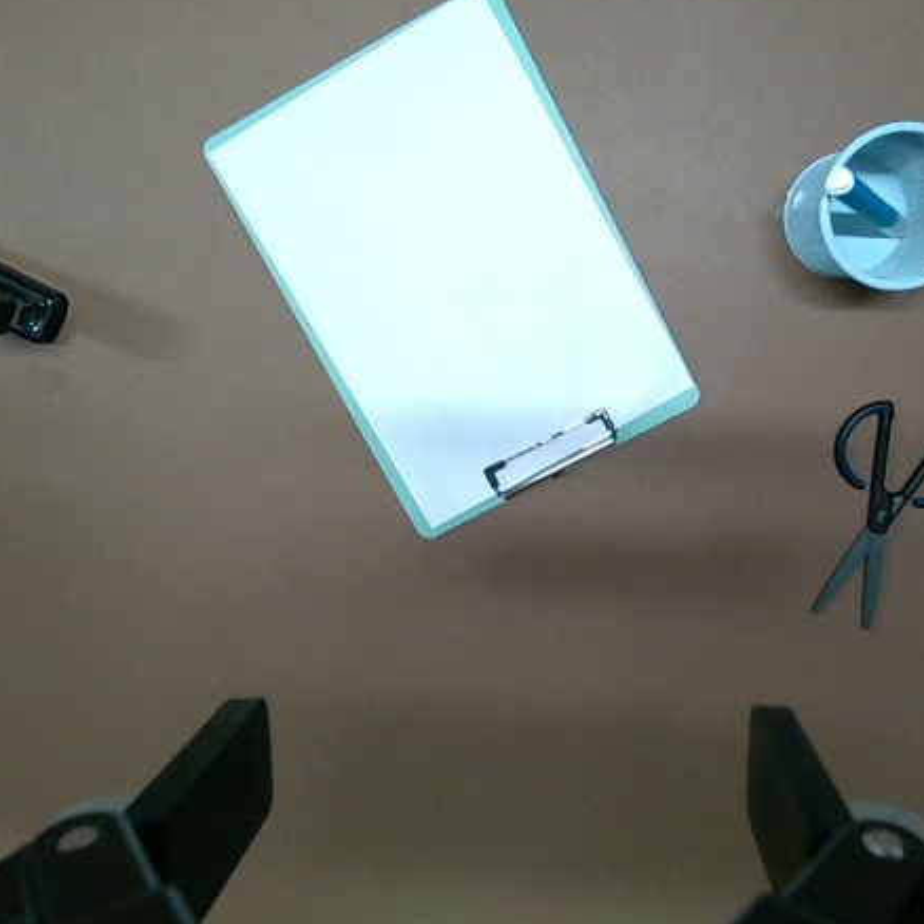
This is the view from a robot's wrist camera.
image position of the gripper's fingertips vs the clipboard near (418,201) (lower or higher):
lower
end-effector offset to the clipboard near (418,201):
87 mm left, then 166 mm up, then 404 mm forward
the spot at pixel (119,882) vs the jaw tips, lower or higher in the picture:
lower
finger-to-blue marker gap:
356 mm
